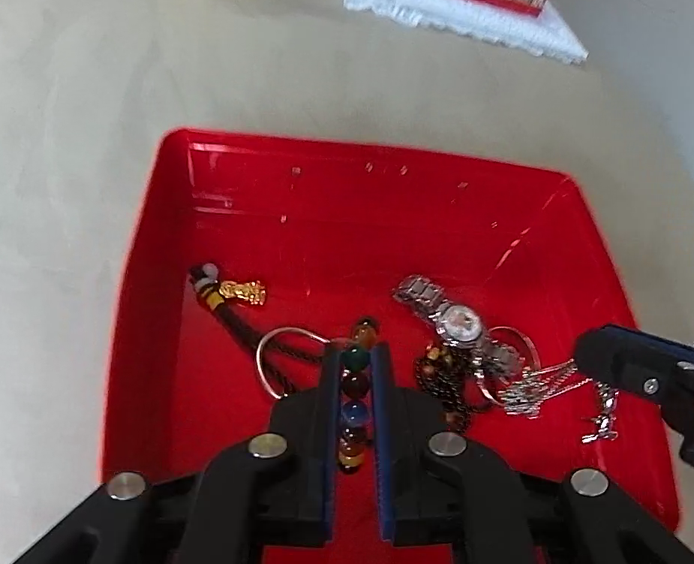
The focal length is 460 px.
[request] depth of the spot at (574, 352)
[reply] About 6.4 in
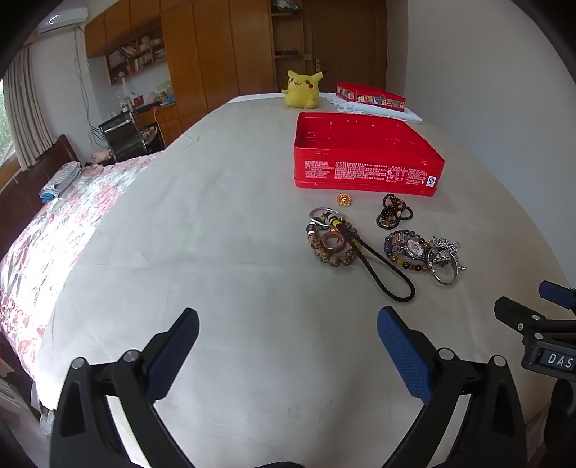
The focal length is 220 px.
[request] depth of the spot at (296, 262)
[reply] About 9.3 in
